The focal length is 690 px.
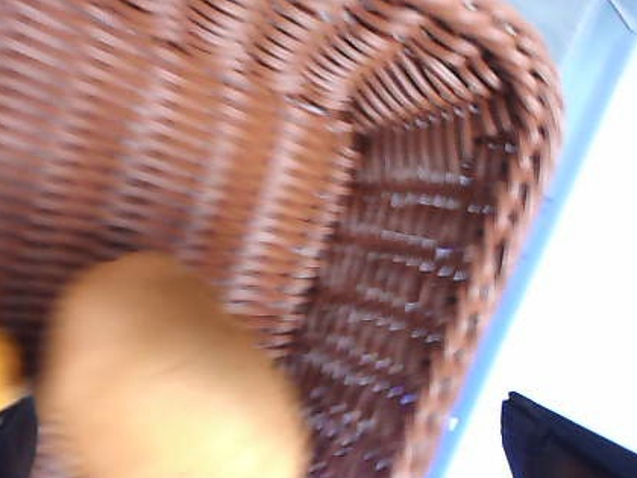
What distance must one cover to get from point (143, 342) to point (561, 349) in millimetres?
223

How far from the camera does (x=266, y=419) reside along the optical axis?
21.0cm

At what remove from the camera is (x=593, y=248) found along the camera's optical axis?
35.7 cm

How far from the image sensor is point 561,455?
105 mm

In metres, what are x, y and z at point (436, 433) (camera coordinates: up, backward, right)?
(-0.067, -0.236, 0.040)

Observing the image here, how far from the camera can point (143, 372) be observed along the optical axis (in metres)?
0.203

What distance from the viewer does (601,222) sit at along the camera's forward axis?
36.0 cm

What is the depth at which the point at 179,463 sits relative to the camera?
0.197 m

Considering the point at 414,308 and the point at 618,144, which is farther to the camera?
the point at 618,144

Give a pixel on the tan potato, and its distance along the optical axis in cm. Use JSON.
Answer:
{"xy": [170, 399], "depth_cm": 20.1}

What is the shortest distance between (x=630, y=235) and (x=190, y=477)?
26.7 cm

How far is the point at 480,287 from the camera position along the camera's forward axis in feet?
0.768

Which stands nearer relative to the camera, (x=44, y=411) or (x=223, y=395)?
(x=223, y=395)

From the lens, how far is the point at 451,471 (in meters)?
0.324

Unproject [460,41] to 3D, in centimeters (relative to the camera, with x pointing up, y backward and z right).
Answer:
(6.4, -23.4, 4.6)

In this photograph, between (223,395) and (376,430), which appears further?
(376,430)

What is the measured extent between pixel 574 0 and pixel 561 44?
26mm

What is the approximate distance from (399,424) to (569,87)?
213 mm
